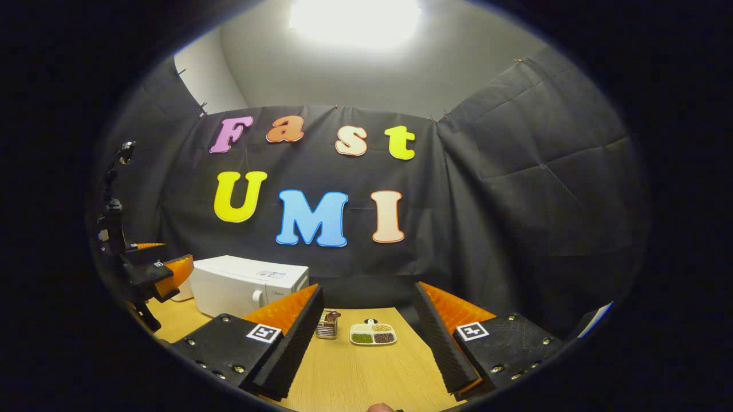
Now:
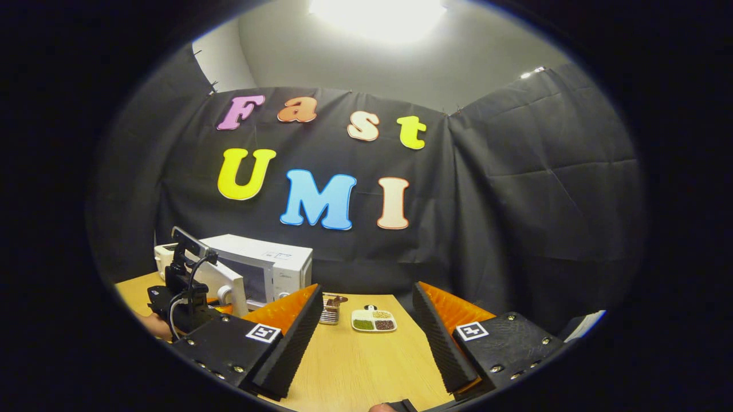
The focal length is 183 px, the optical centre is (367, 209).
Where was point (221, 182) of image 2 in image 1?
[217, 205]
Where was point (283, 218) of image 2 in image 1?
[278, 239]
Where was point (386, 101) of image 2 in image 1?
[372, 113]
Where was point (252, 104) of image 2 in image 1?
[241, 126]
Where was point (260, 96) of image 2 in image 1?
[249, 117]
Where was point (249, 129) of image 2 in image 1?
[240, 151]
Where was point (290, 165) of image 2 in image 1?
[282, 186]
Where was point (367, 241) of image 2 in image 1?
[363, 256]
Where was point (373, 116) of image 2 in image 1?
[360, 130]
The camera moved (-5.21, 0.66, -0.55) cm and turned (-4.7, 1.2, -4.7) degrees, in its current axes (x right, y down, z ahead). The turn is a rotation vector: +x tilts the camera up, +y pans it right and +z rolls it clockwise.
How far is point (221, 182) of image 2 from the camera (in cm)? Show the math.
In image 1: (217, 205)
Lens distortion: too large to triangulate
Estimated depth ≈ 73.3 cm
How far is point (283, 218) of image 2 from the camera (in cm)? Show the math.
In image 1: (278, 239)
Lens distortion: too large to triangulate
Estimated depth ≈ 81.5 cm
